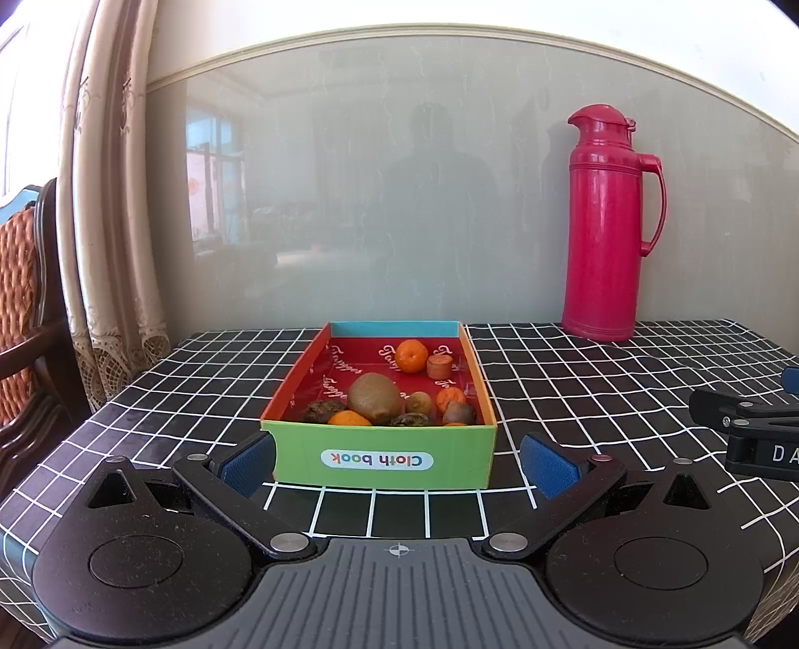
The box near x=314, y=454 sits 254 mm from the camera.
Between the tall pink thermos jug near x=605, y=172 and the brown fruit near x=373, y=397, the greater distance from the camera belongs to the tall pink thermos jug.
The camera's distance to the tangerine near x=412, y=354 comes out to 438 mm.
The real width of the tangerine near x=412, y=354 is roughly 38 mm.
